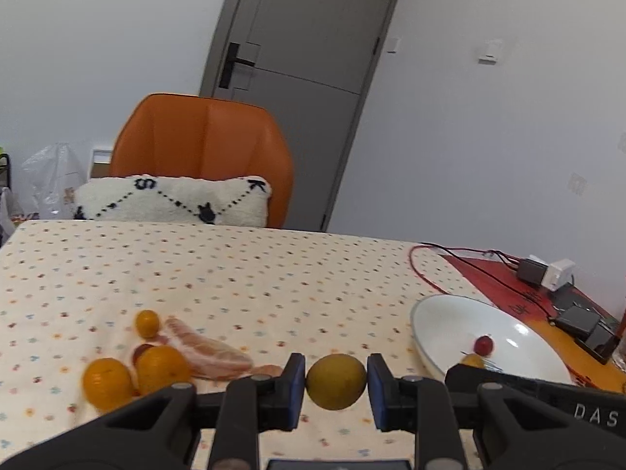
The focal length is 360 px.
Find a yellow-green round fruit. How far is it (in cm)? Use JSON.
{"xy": [337, 381], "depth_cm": 13.5}
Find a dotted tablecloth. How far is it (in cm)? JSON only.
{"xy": [255, 272], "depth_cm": 43.7}
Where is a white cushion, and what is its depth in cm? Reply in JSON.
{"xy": [172, 199], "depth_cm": 72.9}
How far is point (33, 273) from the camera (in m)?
0.29
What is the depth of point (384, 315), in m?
0.43
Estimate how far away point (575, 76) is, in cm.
80.0
